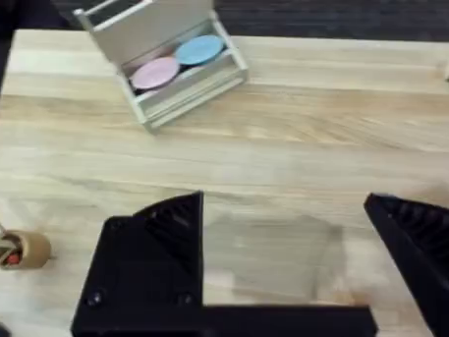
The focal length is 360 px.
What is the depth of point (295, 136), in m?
0.557
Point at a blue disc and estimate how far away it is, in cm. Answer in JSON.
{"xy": [201, 48], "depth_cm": 57.6}
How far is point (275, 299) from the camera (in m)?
0.506
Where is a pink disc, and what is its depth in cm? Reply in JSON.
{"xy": [155, 74], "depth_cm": 56.4}
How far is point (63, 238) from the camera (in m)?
0.568
